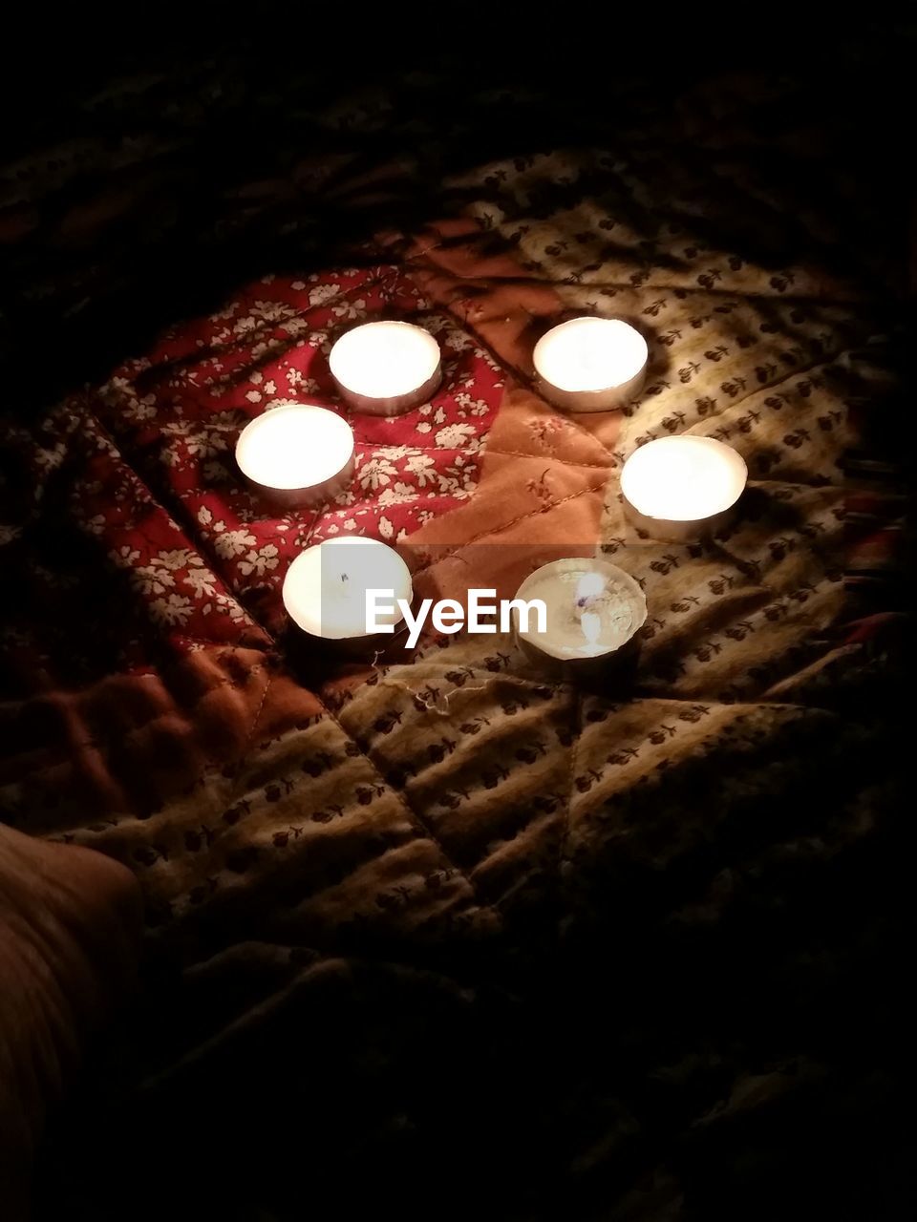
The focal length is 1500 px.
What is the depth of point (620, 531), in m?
0.458
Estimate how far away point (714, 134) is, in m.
0.574
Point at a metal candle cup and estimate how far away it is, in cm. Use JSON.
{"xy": [344, 590], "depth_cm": 43.9}
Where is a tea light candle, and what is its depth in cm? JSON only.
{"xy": [581, 615], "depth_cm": 42.5}
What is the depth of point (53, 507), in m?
0.481
